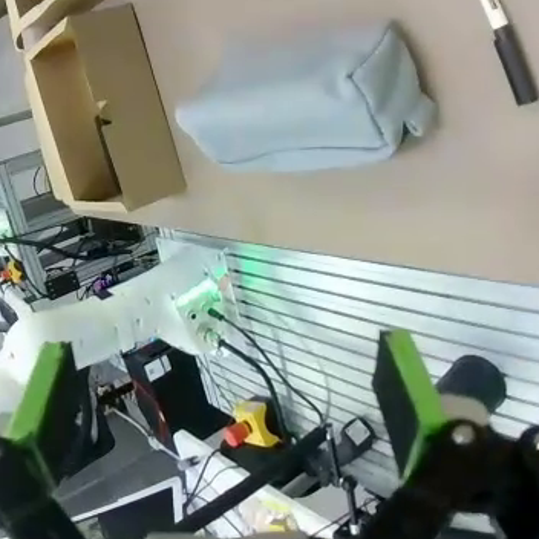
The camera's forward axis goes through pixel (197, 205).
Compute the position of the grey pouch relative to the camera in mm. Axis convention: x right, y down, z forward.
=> 84, -68, 349
